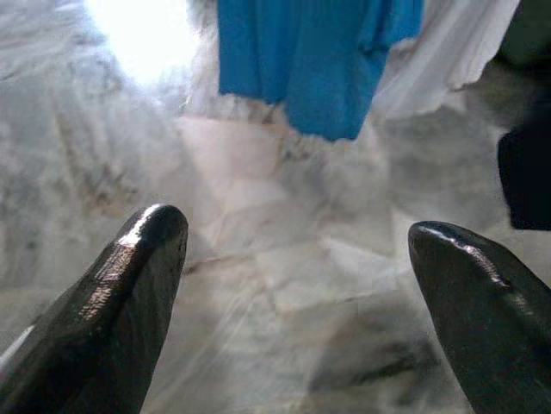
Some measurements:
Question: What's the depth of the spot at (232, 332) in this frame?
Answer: The z-distance from the camera to the spot at (232, 332) is 70.0 centimeters.

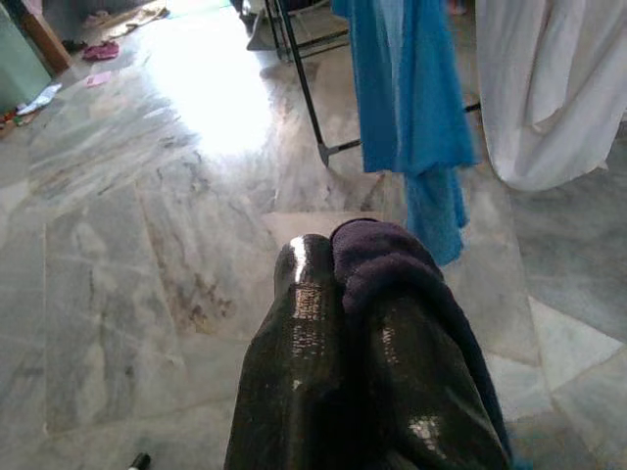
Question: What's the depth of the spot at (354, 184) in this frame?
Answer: The z-distance from the camera to the spot at (354, 184) is 108.8 centimeters.

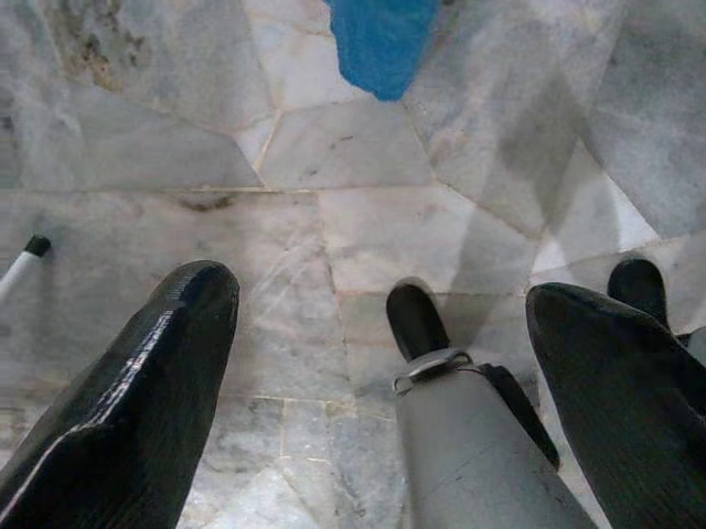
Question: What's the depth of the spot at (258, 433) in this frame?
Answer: The z-distance from the camera to the spot at (258, 433) is 67.4 centimeters.

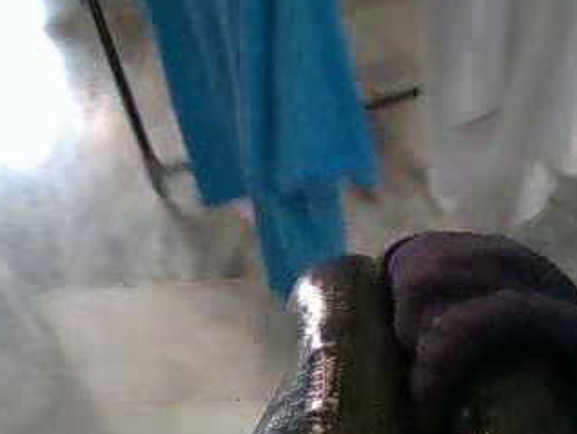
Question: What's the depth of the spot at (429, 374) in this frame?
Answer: The z-distance from the camera to the spot at (429, 374) is 6.3 centimeters.

